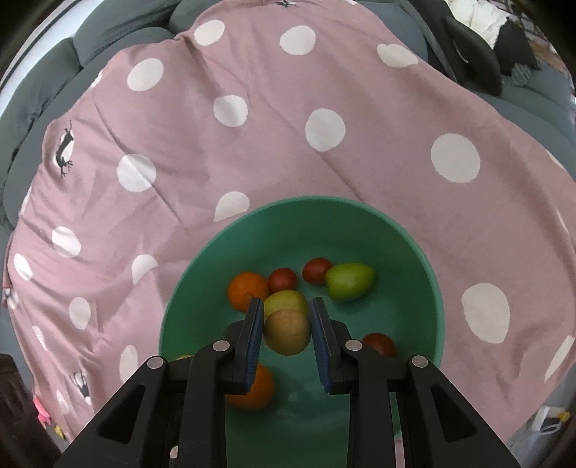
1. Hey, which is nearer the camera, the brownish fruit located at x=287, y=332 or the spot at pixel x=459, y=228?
The brownish fruit located at x=287, y=332
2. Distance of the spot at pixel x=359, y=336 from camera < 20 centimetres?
Yes
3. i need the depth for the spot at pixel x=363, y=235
16.5 centimetres
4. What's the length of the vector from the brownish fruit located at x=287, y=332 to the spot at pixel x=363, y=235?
10.0 centimetres
